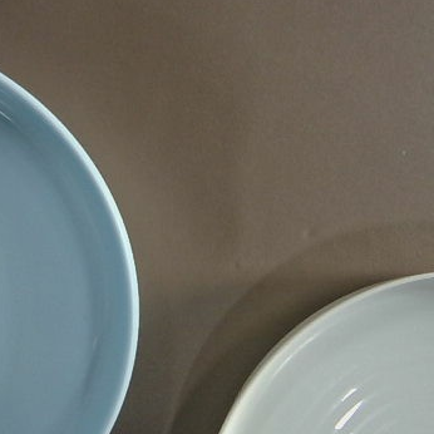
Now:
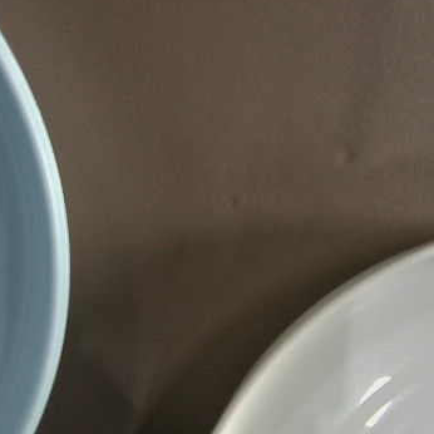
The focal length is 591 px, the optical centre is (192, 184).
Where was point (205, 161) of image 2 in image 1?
[217, 238]
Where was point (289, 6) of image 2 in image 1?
[269, 139]
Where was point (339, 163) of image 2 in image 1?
[304, 237]
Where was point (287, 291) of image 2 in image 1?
[273, 322]
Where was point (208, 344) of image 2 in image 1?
[221, 359]
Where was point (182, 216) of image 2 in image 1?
[203, 274]
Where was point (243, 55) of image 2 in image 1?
[241, 170]
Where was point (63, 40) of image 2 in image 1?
[125, 164]
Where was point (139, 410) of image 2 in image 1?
[176, 406]
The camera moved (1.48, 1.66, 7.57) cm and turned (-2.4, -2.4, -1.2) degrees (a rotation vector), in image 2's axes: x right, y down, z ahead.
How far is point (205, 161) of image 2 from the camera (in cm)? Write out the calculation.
Same point in image 1: (217, 238)
Lens distortion: small
With the camera's turn undone = (217, 238) rotated by (2.4, 2.4, 1.2) degrees = (241, 214)
Parallax in y = 214 - 161 = 53 px
Pixels from centre = 214 - 184 = 30 px
Depth = (focal length * move down - pixels from centre * move ahead) / parallax = (591 * 1.66 - 30 * 7.57) / 53 = (981.06 - 227.1) / 53 = 753.96 / 53 = 14.2 cm
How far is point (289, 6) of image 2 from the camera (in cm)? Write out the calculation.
Same point in image 1: (269, 139)
Lens distortion: small
With the camera's turn undone = (269, 139) rotated by (2.4, 2.4, 1.2) degrees = (296, 116)
Parallax in y = 116 - 6 = 110 px
Pixels from centre = 116 - 184 = -68 px
Depth = (focal length * move down - pixels from centre * move ahead) / parallax = (591 * 1.66 - (-68) * 7.57) / 110 = (981.06 - (-514.76)) / 110 = 1495.82 / 110 = 13.6 cm
